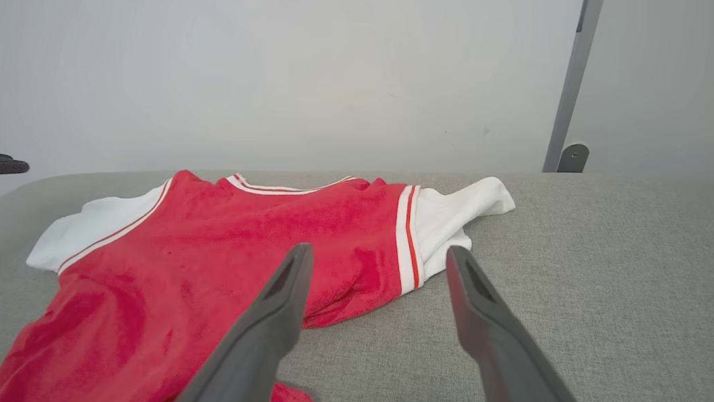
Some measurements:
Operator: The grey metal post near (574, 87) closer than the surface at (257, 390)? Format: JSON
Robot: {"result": false}
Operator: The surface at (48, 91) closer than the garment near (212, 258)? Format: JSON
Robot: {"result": false}
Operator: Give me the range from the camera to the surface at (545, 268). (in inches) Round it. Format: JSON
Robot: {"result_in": 10}
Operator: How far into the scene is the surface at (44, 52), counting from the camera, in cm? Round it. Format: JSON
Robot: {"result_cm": 57}
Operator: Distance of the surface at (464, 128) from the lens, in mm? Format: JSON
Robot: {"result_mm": 529}
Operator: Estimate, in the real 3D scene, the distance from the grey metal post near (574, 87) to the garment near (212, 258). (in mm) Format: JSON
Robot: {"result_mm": 526}
